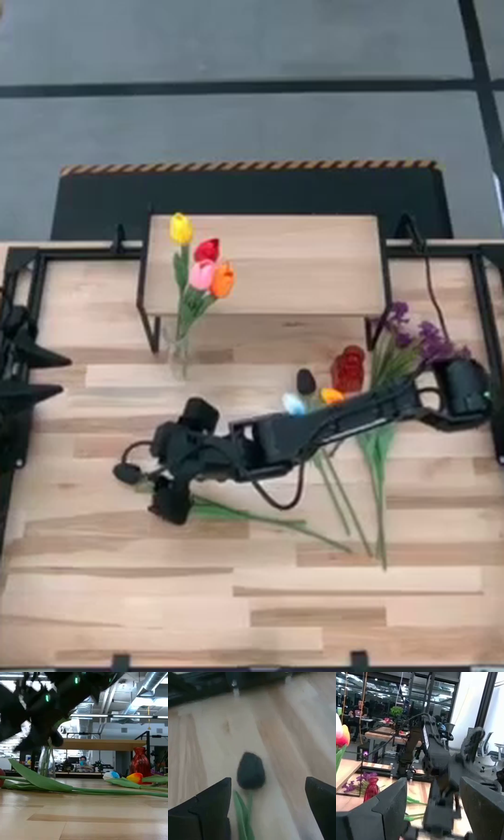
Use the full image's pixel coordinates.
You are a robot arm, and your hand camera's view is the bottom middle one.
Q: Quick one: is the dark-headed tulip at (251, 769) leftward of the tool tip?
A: yes
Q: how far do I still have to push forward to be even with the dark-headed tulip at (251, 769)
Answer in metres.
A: approximately 0.065 metres
